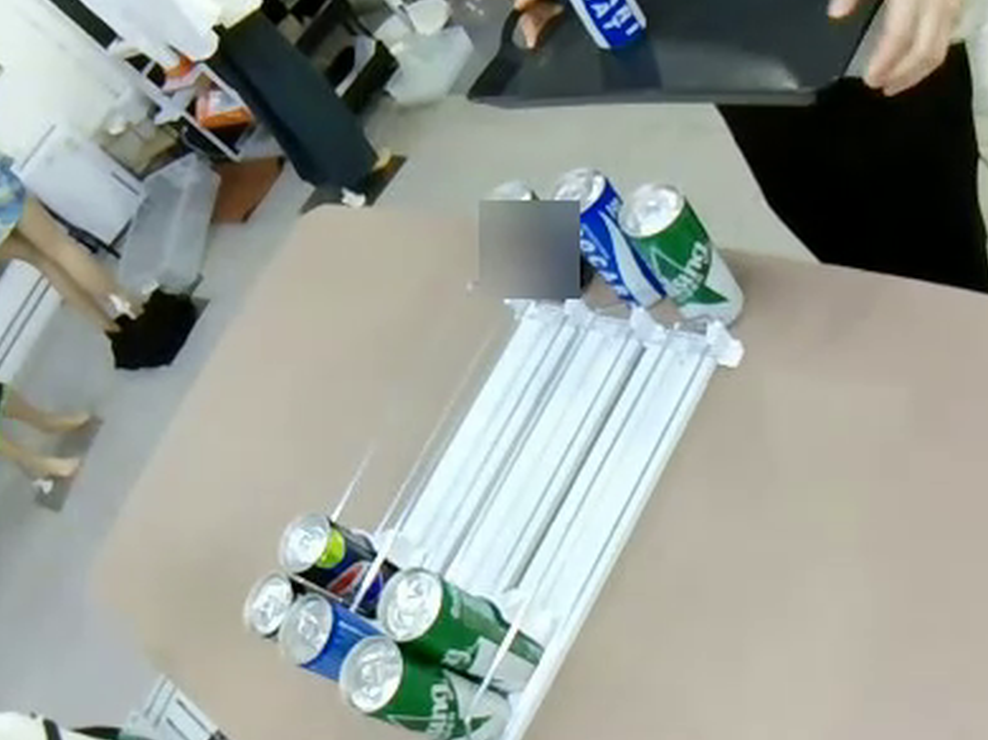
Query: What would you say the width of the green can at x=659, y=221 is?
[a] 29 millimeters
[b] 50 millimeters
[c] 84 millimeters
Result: [b]
